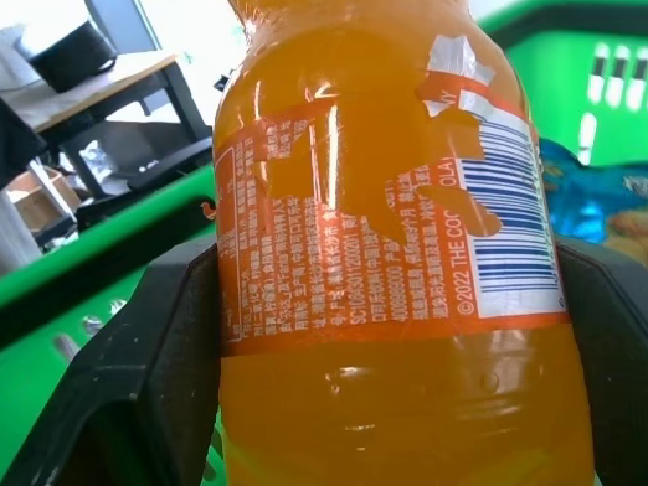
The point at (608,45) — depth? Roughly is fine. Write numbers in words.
twenty-seven centimetres

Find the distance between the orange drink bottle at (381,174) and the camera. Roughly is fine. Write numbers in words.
seven centimetres

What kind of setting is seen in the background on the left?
It looks like an indoor room with a table that has a wooden-looking top and dark legs.

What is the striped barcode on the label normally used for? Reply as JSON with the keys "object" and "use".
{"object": "barcode", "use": "being scanned to identify a product, such as at a checkout"}

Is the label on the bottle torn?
Yes, parts of the label have been torn away.

